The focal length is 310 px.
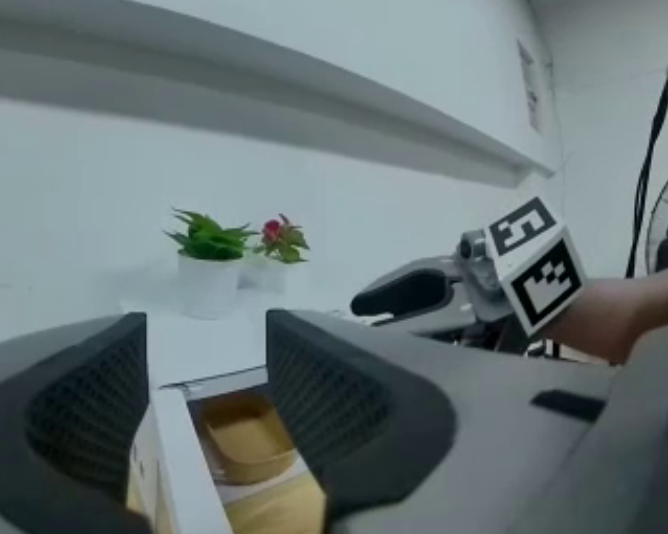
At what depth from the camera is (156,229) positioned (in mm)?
542

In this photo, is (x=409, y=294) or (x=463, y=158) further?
(x=463, y=158)

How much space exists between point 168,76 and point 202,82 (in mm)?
77

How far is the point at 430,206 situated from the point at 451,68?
506mm

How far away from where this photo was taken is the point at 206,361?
36.9cm

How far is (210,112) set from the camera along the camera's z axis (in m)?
0.56

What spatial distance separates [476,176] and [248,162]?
1.30 meters

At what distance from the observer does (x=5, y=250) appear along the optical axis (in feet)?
1.15

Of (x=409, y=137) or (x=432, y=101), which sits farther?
(x=409, y=137)

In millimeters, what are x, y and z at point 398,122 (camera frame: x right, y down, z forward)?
(245, -472, 1046)

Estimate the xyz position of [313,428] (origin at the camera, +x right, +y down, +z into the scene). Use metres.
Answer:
(-0.004, 0.056, 0.113)

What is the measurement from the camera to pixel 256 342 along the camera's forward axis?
44.5cm

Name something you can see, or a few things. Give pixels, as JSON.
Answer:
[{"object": "container", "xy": [250, 434]}]

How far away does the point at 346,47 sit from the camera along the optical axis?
60.6 centimetres

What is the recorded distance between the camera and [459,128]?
1137 mm

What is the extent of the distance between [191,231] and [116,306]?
24.3 centimetres

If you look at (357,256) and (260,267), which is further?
(357,256)

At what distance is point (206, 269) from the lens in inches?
17.67
